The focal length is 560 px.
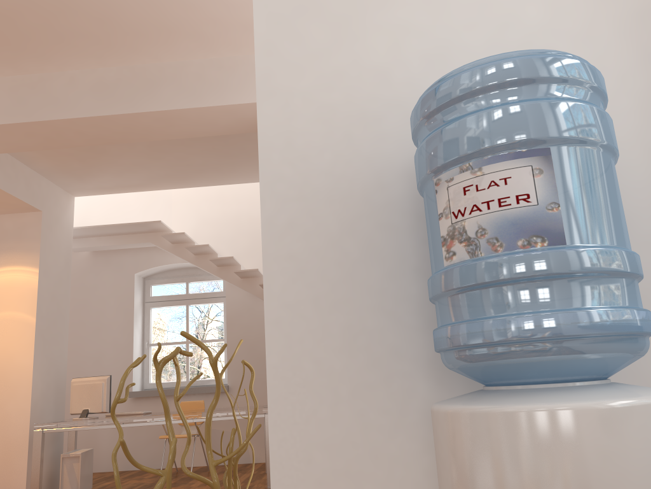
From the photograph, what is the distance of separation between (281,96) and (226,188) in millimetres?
6921

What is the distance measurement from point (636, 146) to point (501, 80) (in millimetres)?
617

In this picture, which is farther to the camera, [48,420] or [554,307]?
[48,420]

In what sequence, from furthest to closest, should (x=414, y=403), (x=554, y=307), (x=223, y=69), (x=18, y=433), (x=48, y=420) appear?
(x=48, y=420) > (x=18, y=433) > (x=223, y=69) > (x=414, y=403) > (x=554, y=307)

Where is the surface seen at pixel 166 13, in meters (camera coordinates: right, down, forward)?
(-1.06, -1.53, 3.75)

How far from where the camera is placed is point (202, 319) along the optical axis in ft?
32.6

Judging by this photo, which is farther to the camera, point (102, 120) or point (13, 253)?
point (13, 253)

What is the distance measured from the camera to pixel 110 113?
13.8 ft

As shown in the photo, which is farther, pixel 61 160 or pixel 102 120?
pixel 61 160

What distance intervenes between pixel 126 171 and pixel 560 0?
5.63 meters

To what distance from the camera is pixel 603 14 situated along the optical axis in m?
1.46

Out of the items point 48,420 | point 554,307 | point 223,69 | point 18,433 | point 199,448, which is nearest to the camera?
point 554,307

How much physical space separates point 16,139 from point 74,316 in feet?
13.2

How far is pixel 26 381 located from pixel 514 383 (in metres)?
6.06

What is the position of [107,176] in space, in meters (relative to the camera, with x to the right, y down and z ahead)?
(-2.48, -0.78, 6.43)

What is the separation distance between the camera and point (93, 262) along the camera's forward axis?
8.10 metres

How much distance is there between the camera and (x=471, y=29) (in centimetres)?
148

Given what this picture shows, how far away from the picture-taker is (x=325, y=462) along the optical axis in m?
1.25

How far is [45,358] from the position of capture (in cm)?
610

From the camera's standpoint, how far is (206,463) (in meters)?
7.36

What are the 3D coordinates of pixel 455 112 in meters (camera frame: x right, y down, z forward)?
(0.23, -0.24, 1.01)

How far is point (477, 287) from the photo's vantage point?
934 mm

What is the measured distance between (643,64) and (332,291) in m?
0.97
